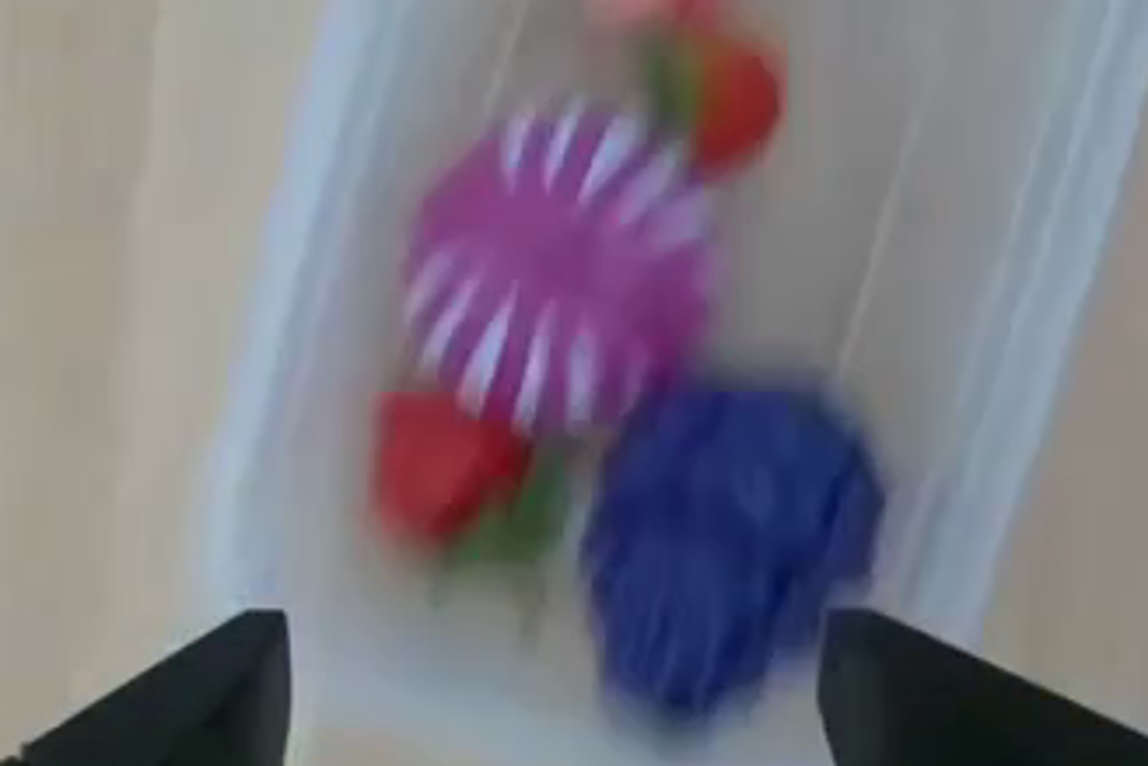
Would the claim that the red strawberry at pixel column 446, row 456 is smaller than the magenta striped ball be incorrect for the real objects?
no

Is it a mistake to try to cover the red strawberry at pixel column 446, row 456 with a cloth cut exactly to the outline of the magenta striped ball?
no

